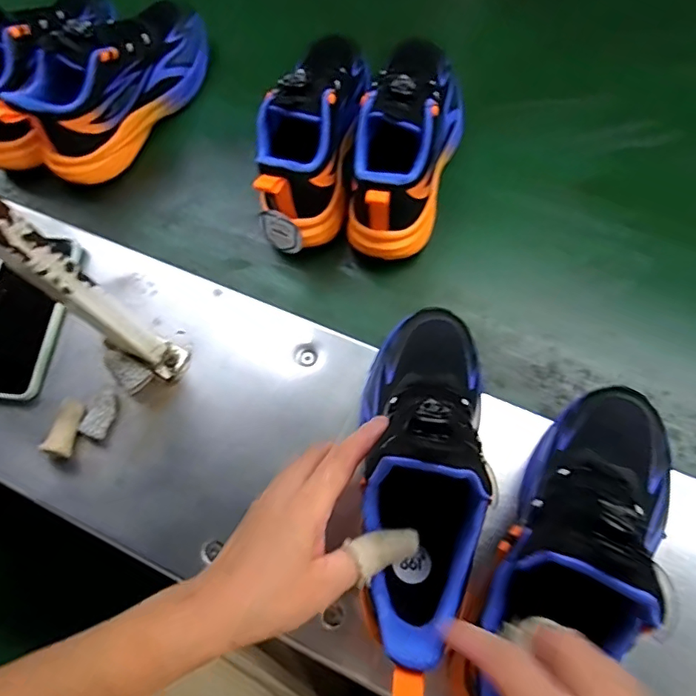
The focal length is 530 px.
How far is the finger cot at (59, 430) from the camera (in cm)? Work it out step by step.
Opposite edges: (81, 402), (51, 457)
True size ≈ 5.4 cm
Size in the image = √((81 - 51)² + (457 - 402)²) = 63 px
Distance = focal length · true size / size in the image = 530 · 5.4 / 63 = 45.4 cm
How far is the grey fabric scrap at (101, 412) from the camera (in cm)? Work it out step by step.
Opposite edges: (112, 389), (88, 438)
True size ≈ 4.8 cm
Size in the image = √((112 - 88)² + (438 - 389)²) = 55 px
Distance = focal length · true size / size in the image = 530 · 4.8 / 55 = 46.3 cm
